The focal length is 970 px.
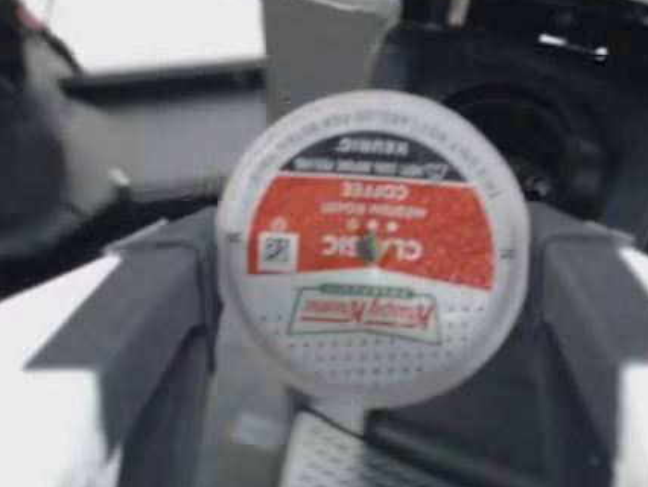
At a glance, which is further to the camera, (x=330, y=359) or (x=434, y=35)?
(x=434, y=35)

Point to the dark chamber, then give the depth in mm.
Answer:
(533, 134), 282 mm

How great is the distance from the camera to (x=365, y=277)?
11.8 cm

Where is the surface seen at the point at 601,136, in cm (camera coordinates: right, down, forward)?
(8.0, -3.1, 27.8)

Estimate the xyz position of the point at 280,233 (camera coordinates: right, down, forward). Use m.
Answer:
(-0.005, -0.001, 0.119)

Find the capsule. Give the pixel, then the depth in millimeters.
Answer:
[373, 242], 117 millimeters

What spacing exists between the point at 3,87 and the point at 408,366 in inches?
21.96

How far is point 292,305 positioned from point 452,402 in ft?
1.169

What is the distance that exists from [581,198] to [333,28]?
123 millimetres

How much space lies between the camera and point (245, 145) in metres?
0.742

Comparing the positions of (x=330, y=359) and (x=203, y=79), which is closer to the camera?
(x=330, y=359)

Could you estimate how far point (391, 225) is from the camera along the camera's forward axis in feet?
0.384

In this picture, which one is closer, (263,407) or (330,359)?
(330,359)

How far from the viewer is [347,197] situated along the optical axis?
118 mm

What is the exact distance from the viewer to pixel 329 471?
48.2 centimetres

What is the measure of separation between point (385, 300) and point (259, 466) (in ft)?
1.390

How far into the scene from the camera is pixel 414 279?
117mm

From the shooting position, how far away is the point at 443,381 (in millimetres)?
118

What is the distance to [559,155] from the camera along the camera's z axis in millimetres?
278
